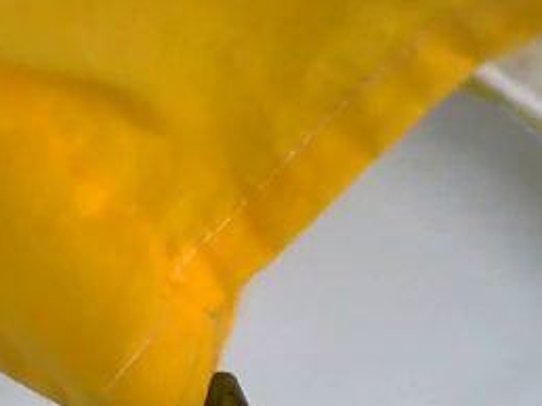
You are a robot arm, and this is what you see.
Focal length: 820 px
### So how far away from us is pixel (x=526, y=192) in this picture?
25.0 cm

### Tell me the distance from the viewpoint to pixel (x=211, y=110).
17.7 cm

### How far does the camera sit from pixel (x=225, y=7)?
17.2 cm

